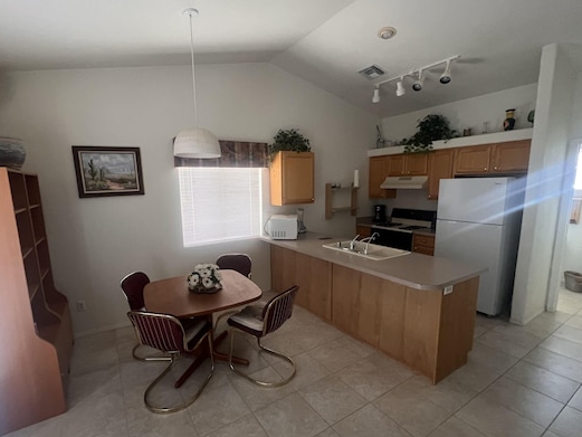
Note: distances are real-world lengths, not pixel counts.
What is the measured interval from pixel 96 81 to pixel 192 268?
89.2 inches

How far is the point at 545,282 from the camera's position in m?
3.67

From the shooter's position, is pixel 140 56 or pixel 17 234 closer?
pixel 17 234

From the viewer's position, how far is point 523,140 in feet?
11.4

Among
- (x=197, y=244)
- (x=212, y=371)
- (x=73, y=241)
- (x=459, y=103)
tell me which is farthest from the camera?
(x=459, y=103)

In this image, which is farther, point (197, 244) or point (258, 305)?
point (197, 244)

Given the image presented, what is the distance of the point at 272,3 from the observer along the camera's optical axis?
2340mm

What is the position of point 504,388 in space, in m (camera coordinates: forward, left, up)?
(2.30, -1.66, -1.34)

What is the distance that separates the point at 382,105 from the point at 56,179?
445cm

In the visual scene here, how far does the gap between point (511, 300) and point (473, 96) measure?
2.67 meters

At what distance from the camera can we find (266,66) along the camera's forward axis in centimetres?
395

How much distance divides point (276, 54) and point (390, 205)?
3072 millimetres

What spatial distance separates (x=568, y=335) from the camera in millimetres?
3140

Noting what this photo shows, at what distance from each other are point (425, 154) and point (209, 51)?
3.15 metres

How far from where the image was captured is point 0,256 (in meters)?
1.70

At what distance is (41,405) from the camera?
6.05 ft

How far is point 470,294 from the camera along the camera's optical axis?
2.50m

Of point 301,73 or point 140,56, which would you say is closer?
point 140,56

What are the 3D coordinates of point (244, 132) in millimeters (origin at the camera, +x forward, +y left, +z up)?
(3794, 632, 1113)

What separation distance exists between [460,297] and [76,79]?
159 inches

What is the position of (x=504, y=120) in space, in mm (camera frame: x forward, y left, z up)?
(3818, -2617, 1199)

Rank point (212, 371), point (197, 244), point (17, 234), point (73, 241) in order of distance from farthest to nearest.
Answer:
point (197, 244), point (73, 241), point (212, 371), point (17, 234)

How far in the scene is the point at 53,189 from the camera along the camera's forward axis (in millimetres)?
2711
